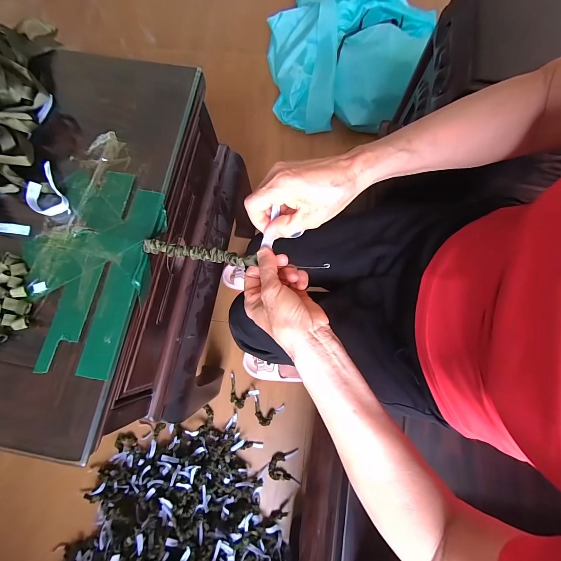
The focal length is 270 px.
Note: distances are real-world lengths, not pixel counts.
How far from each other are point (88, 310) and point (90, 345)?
1.68 inches

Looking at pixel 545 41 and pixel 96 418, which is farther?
pixel 545 41

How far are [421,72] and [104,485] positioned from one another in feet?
4.077

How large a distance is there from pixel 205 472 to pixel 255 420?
18.8 centimetres

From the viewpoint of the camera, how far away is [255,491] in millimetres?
797

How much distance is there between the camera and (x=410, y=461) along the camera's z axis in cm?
23.5

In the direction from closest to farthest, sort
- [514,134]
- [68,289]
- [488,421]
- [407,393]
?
[514,134] → [488,421] → [68,289] → [407,393]

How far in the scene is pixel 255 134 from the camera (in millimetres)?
1131

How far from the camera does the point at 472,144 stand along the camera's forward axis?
0.262 meters

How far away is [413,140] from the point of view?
0.255 meters

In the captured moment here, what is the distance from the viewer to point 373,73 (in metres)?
0.880

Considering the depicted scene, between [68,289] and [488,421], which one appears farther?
[68,289]

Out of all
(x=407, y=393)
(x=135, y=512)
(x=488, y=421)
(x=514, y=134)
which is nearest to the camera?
(x=514, y=134)

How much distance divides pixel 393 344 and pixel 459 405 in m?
0.102

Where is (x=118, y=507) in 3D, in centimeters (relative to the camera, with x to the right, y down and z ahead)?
(-44.2, 61.7, 72.2)

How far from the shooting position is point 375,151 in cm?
25.1

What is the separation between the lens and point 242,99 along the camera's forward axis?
105.8 centimetres

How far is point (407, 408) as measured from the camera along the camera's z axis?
1.273 ft

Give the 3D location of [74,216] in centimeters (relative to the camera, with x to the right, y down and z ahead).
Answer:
(-27.6, -8.5, 35.6)

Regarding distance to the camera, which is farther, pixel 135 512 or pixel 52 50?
pixel 135 512

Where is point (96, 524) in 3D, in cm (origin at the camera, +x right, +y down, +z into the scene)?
(-51.9, 68.9, 74.8)

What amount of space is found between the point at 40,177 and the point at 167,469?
0.764m

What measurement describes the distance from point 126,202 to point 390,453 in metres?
0.419
